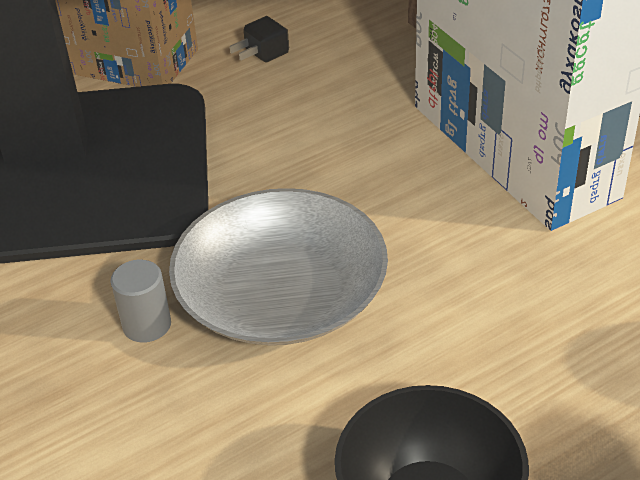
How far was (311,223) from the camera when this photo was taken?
0.679 metres

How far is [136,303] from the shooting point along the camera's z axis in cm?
60.5

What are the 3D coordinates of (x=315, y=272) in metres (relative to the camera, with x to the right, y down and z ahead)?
(-0.003, 0.020, 0.659)

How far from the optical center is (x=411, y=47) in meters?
0.839

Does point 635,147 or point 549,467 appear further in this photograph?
point 635,147

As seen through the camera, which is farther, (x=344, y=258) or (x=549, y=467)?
(x=344, y=258)

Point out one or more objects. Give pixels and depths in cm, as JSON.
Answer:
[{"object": "bowl", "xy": [278, 266], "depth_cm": 66.4}, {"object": "cylinder", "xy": [141, 300], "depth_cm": 60.4}]

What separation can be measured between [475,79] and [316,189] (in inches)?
4.98

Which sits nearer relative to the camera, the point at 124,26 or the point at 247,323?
the point at 247,323

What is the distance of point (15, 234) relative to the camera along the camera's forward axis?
0.688m

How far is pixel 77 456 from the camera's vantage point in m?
0.573

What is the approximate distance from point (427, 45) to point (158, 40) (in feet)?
0.646

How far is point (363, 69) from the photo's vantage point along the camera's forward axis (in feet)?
2.692

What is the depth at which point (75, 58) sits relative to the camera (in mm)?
820

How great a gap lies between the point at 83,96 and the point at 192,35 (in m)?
0.100

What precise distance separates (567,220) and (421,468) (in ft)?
0.692

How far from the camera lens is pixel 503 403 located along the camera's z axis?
58.6 cm

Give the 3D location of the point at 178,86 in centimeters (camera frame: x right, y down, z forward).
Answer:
(-10.4, -11.3, 79.8)
